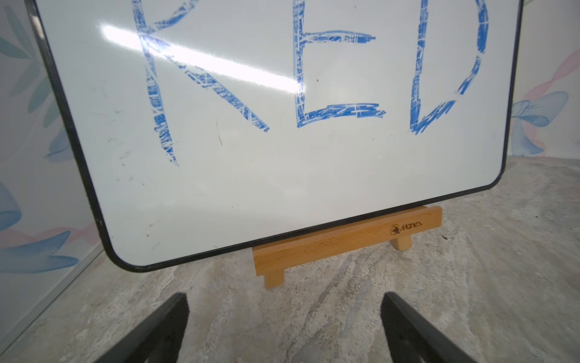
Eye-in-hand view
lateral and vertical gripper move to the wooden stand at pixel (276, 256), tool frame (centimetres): 0.7 left / 3.7 down
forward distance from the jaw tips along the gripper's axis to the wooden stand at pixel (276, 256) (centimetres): 6.2
